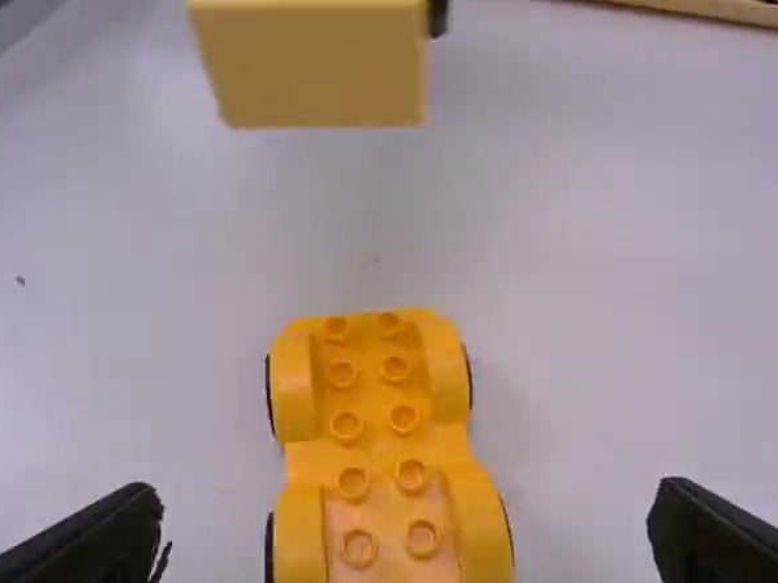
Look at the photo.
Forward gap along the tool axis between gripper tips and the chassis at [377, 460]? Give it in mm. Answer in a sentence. Projected onto the approach axis, the distance from the fingertips to the chassis at [377, 460] comes to 40 millimetres.
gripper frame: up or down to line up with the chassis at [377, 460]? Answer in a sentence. For pointing at the chassis at [377, 460], the required vertical shift in the gripper's frame is down.
